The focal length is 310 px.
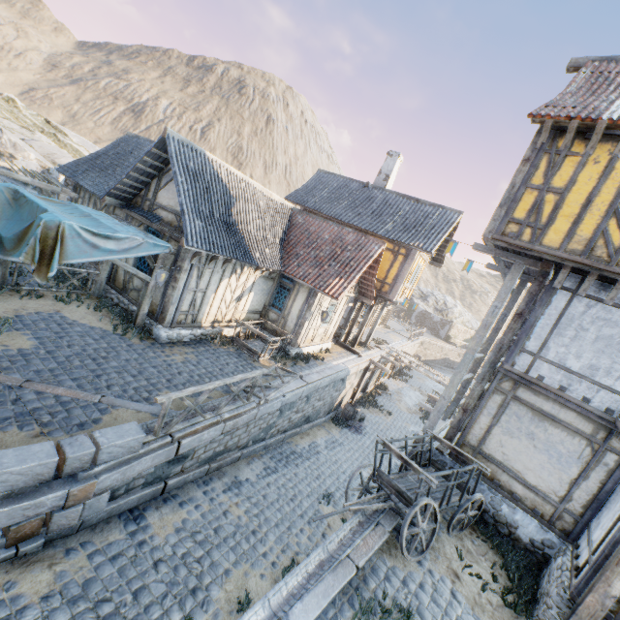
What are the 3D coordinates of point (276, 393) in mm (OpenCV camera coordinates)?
(-1081, 2709, 10023)

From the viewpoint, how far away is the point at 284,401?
10.4 metres

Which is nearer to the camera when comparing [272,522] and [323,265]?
[272,522]

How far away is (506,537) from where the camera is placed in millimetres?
7762

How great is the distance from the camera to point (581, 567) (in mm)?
5906

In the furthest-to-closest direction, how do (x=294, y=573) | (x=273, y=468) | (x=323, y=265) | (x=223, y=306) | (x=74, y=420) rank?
(x=323, y=265) > (x=223, y=306) > (x=273, y=468) > (x=74, y=420) > (x=294, y=573)

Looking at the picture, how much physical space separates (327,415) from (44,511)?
43.5 ft

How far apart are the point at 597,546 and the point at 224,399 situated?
8508 millimetres

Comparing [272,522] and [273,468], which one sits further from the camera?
[273,468]

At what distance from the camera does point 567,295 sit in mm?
7711

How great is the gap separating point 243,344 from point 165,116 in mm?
76751

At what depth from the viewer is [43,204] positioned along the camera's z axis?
25.7 ft

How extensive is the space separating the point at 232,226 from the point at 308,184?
11225 mm

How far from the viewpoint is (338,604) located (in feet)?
15.9

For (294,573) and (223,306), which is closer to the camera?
(294,573)

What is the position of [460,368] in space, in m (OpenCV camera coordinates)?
(4.45, 1.73, 9.15)

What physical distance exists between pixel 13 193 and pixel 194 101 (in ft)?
280

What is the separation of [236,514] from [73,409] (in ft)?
14.3

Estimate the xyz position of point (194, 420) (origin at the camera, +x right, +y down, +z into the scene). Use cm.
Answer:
(-266, 255, 712)

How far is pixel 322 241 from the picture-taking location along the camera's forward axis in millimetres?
14820

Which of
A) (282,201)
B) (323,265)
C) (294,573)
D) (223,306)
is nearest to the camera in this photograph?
(294,573)

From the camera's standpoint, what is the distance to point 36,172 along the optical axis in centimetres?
1320

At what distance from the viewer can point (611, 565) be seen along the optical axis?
4957mm
